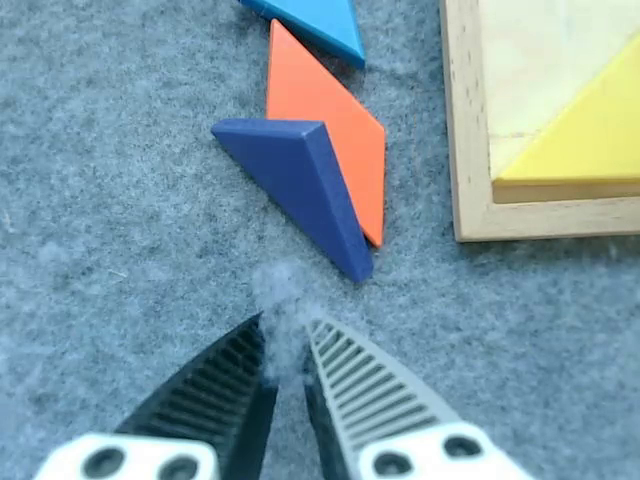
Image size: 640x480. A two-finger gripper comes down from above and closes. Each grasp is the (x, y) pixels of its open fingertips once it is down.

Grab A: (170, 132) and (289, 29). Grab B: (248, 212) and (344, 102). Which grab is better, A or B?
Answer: B

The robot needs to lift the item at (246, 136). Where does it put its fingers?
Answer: [[257, 215], [357, 117]]

